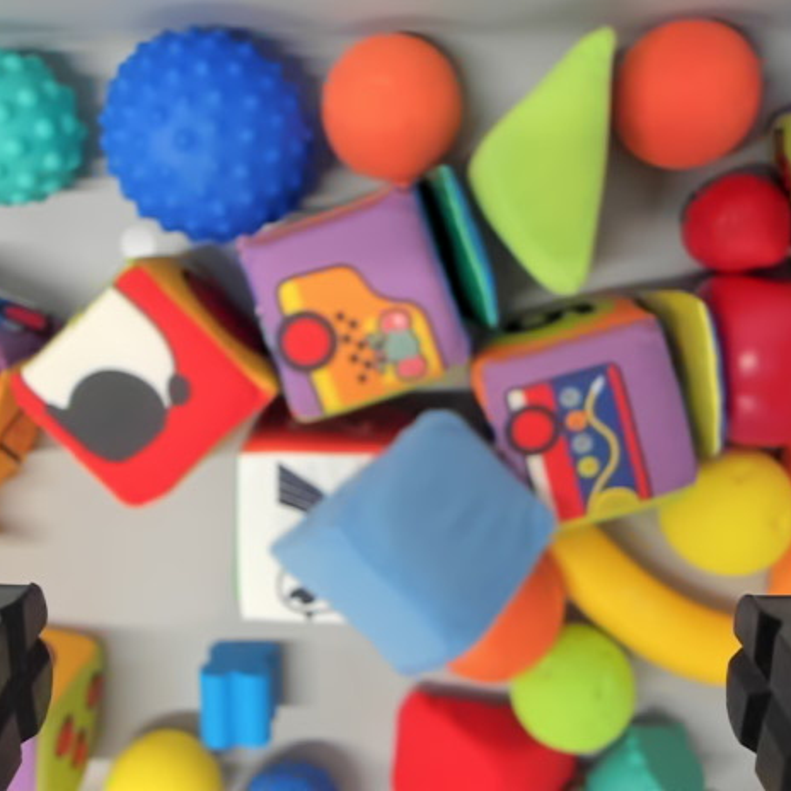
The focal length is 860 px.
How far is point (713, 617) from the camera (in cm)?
43.2
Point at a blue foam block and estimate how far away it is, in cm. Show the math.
Position in the image: (425, 544)
Opposite edges: (347, 619), (505, 468)
Apparent size = √((505 - 347)² + (619 - 468)²) = 219 px
Actual size ≈ 8.9 cm
Depth = focal length × actual size / apparent size = 860 × 8.9 / 219 = 34.9 cm
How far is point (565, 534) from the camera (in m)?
0.417
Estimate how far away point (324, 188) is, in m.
0.408
